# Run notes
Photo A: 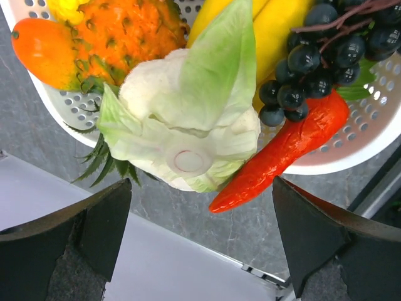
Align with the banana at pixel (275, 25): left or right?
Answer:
Right
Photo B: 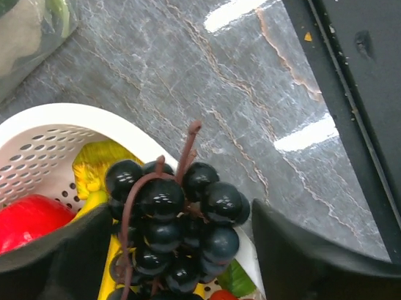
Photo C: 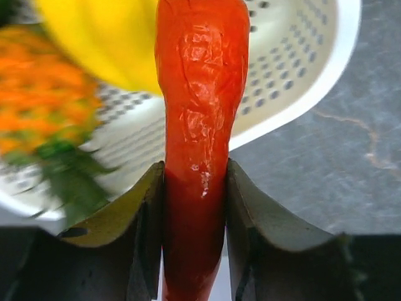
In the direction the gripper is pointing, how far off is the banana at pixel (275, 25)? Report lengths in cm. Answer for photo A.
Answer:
8.9 cm
